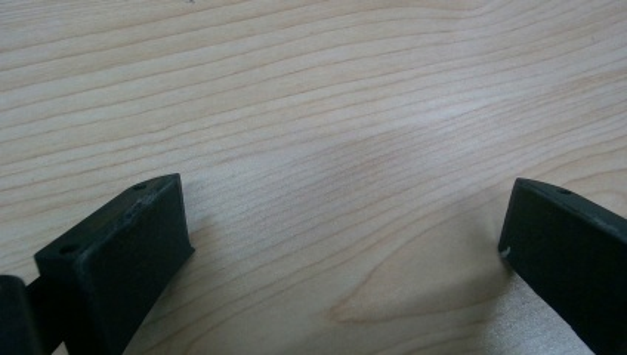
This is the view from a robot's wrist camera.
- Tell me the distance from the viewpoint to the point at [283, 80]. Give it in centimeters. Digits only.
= 12.8
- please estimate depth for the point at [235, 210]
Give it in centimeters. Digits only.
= 10.6
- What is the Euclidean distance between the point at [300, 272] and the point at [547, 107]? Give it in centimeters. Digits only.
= 11.2
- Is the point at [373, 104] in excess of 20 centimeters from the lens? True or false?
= false
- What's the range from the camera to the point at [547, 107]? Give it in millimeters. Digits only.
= 123
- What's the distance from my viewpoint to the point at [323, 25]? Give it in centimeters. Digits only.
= 14.0
